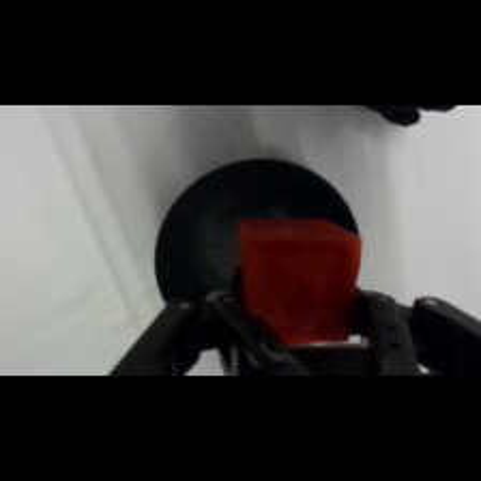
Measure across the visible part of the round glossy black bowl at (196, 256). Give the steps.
True size ≈ 14.6 cm
Opposite edges: (157, 257), (327, 184)
Apparent size = √((327 - 157)² + (257 - 184)²) = 185 px
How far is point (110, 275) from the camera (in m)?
0.272
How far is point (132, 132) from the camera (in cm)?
23.7
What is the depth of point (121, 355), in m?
0.299
